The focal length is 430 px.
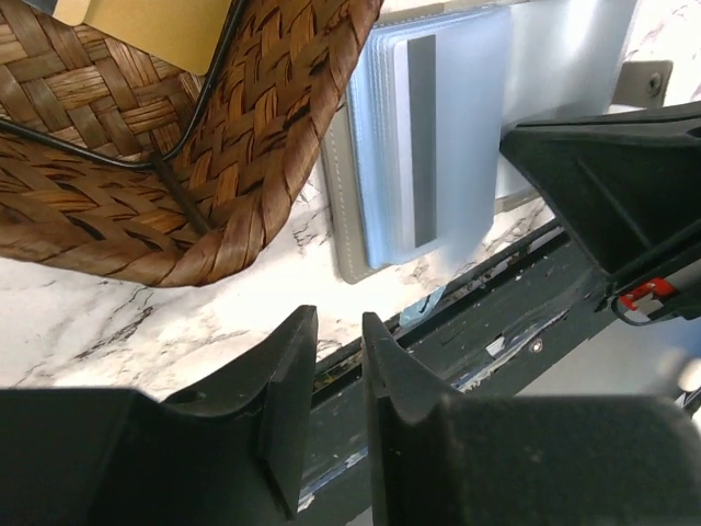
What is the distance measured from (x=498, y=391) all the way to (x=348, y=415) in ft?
0.455

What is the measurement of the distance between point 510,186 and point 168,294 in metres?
0.166

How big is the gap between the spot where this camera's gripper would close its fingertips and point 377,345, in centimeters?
4.5

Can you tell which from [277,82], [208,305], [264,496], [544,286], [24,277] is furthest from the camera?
[544,286]

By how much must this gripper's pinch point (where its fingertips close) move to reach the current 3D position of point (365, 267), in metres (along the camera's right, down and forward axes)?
(0.012, -0.019, 0.050)

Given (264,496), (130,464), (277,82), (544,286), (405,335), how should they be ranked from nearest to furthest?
(130,464), (264,496), (277,82), (405,335), (544,286)

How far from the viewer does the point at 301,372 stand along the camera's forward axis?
0.314 ft

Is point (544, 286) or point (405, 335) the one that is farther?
point (544, 286)

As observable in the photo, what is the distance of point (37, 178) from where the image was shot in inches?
3.20

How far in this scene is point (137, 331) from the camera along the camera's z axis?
158 mm

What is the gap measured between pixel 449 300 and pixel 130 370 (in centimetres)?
18.1

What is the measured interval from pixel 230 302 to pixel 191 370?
0.112 feet

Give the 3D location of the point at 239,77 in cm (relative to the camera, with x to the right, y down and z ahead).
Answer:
(-2.8, -4.7, 10.6)

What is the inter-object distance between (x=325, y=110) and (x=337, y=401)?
0.645 feet

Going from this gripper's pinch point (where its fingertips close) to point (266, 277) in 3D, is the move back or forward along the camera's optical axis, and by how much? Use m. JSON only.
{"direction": "forward", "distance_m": 0.028}

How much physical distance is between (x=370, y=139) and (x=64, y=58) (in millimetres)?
98

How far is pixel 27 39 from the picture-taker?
0.106 meters

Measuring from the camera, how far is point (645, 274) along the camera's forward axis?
164 millimetres

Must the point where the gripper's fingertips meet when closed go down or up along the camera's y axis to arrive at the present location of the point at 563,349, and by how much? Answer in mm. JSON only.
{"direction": "down", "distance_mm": 48}

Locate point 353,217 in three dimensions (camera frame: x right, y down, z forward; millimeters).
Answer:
(0, -21, 182)

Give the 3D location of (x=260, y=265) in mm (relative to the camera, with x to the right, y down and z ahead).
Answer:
(-38, -1, 173)

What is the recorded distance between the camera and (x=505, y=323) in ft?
0.971

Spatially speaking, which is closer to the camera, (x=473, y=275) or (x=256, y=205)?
(x=256, y=205)

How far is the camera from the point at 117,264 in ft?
0.215

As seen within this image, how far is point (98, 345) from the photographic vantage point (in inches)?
6.02

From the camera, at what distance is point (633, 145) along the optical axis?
15.7cm

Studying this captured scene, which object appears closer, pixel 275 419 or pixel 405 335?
pixel 275 419
